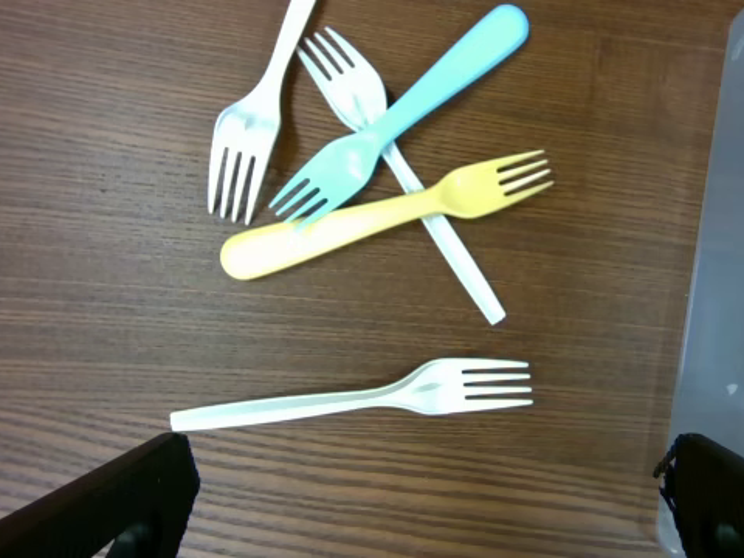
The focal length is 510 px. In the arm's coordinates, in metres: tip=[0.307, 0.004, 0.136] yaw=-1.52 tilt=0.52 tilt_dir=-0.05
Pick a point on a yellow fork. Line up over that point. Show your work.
Yellow fork: pixel (268, 248)
Where the gripper would land: (415, 369)
Offset right in the image: about -0.069 m
Offset up in the image: about 0.056 m
Image right, in the arm's axes = (cos(yaw), sin(yaw)) = (cos(-1.52), sin(-1.52)) = (0.051, -0.999)
Image up, in the arm's axes = (-sin(yaw), cos(yaw)) = (0.999, 0.051)
Move = offset right * image right + offset up * image up = -0.069 * (0.051, -0.999) + 0.056 * (0.999, 0.051) = (0.052, 0.072) m
Target = tip + move = (0.307, 0.004) + (0.052, 0.072) = (0.359, 0.076) m
Length of the move = sqrt(0.052^2 + 0.072^2) = 0.089 m
Lined up before moving (within 0.02 m)? 0.089 >= 0.02, so no
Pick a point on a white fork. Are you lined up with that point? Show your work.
White fork: pixel (433, 392)
Where the gripper would land: (415, 369)
Offset right in the image: about 0.008 m
Offset up in the image: about -0.011 m
Image right, in the arm's axes = (cos(yaw), sin(yaw)) = (cos(-1.52), sin(-1.52)) = (0.051, -0.999)
Image up, in the arm's axes = (-sin(yaw), cos(yaw)) = (0.999, 0.051)
Move = offset right * image right + offset up * image up = 0.008 * (0.051, -0.999) + (-0.011) * (0.999, 0.051) = (-0.011, -0.009) m
Target = tip + move = (0.307, 0.004) + (-0.011, -0.009) = (0.296, -0.005) m
Length of the move = sqrt((-0.011)^2 + (-0.009)^2) = 0.014 m
Lined up (within 0.02 m)? 0.014 < 0.02, so yes
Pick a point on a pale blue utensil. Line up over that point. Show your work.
Pale blue utensil: pixel (334, 175)
Where the gripper would land: (415, 369)
Offset right in the image: about -0.040 m
Offset up in the image: about 0.089 m
Image right, in the arm's axes = (cos(yaw), sin(yaw)) = (cos(-1.52), sin(-1.52)) = (0.051, -0.999)
Image up, in the arm's axes = (-sin(yaw), cos(yaw)) = (0.999, 0.051)
Move = offset right * image right + offset up * image up = -0.040 * (0.051, -0.999) + 0.089 * (0.999, 0.051) = (0.087, 0.044) m
Target = tip + move = (0.307, 0.004) + (0.087, 0.044) = (0.394, 0.048) m
Length of the move = sqrt(0.087^2 + 0.044^2) = 0.097 m
Lined up before moving (within 0.02 m)? 0.097 >= 0.02, so no
